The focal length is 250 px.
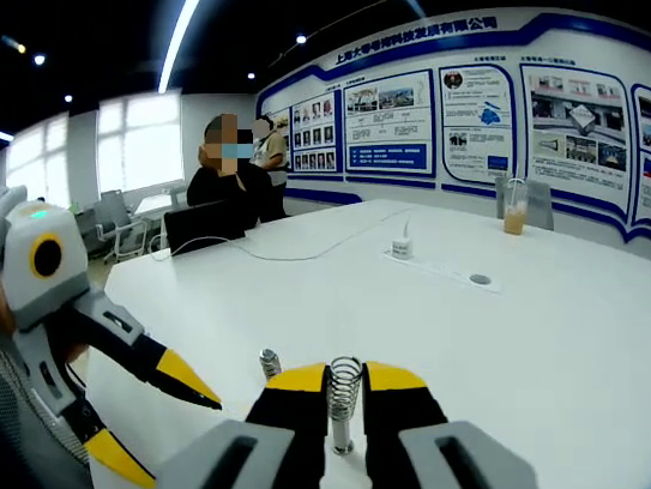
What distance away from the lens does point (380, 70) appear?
2.167 m

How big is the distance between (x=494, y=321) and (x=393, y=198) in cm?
243.0

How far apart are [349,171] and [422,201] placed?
40.75 inches

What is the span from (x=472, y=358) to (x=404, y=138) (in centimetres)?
241.3

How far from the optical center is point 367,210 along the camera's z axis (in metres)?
0.995

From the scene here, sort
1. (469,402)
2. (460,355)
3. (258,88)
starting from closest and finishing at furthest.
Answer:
(469,402) → (460,355) → (258,88)

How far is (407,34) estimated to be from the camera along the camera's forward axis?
1.769 meters

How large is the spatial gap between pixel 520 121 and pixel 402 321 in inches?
79.47

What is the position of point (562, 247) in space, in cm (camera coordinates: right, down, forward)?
(68.9, 0.9, 49.2)

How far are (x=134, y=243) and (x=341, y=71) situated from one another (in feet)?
9.720

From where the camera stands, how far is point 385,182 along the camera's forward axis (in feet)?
8.523

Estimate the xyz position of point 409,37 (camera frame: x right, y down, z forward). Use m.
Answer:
(0.776, -2.067, 1.771)

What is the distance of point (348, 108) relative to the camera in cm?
266.4

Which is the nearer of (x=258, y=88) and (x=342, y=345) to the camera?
(x=342, y=345)

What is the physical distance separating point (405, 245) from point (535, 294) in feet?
0.885

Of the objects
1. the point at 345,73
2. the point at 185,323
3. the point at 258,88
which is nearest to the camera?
the point at 185,323

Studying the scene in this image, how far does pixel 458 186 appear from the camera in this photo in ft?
6.434

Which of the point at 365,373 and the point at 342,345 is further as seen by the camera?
the point at 342,345

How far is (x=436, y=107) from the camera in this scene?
1.862 meters

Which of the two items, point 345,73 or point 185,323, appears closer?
point 185,323

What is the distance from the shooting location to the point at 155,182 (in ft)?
11.933

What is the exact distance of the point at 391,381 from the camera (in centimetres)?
8.2

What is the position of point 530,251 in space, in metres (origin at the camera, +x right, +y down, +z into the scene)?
(0.521, 0.017, 0.488)
